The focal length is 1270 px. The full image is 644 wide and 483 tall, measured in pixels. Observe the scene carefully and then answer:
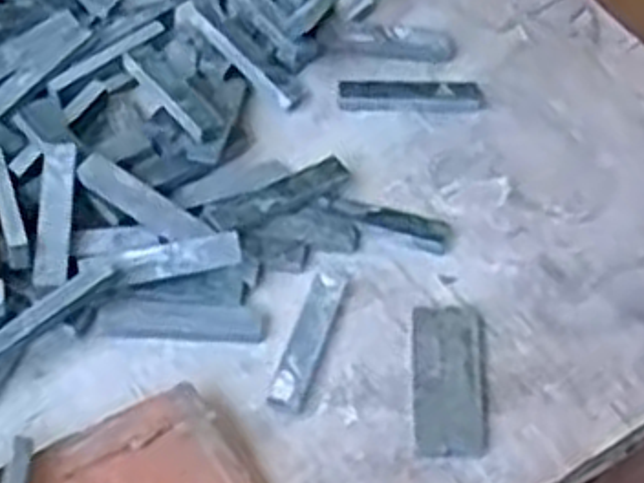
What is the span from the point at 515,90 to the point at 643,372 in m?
0.15

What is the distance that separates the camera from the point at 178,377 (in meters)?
0.47

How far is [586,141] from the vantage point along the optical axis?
22.00 inches

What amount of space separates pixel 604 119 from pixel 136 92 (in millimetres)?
204

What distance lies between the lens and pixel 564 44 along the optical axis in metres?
0.60

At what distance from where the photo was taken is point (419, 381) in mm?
474

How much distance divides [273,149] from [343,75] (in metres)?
0.05

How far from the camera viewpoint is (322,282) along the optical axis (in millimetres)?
497

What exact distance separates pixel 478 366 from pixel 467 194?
91mm

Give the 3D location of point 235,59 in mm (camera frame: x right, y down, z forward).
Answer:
(-38, -80, 558)

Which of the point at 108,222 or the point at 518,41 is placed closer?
the point at 108,222

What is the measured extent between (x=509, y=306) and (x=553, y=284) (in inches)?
0.86

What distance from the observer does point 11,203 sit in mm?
489

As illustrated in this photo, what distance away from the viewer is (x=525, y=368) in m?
0.49

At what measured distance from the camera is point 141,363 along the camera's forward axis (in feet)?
1.56

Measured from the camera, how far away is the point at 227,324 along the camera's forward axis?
1.586 feet

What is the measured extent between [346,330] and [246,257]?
49 mm

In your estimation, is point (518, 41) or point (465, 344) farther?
point (518, 41)

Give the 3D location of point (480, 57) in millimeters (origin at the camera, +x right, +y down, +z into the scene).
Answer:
(71, -84, 589)

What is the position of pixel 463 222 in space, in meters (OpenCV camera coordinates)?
(0.058, -0.008, 0.529)
